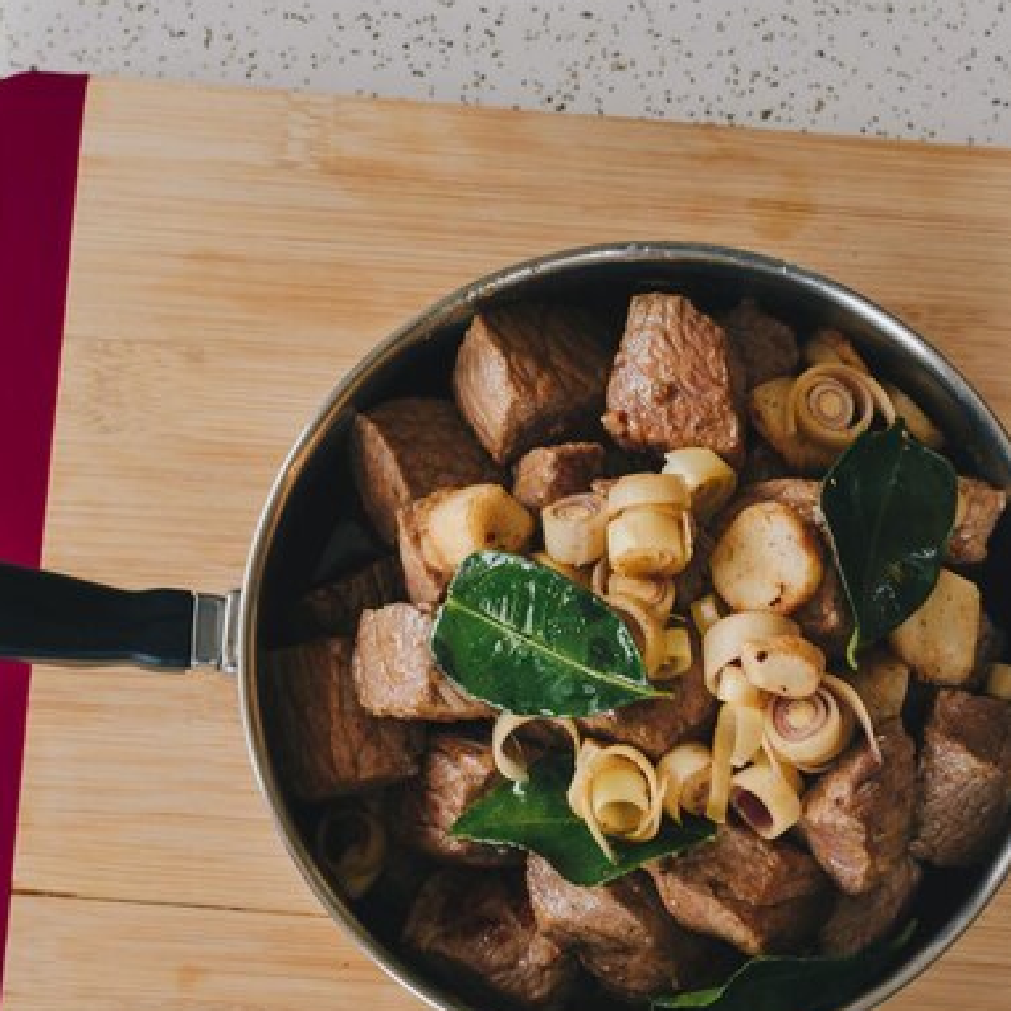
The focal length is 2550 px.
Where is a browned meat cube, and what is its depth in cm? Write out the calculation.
Pixel: (620, 932)
Opposite edges: (525, 879), (713, 980)
Size in the image = √((713 − 525)² + (980 − 879)²) = 213 px
Actual size ≈ 5.2 cm
Depth = focal length × actual size / size in the image = 2550 × 5.2 / 213 = 62.3 cm
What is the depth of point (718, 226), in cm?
70.4
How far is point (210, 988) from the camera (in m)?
0.699
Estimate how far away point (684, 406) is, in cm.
61.8
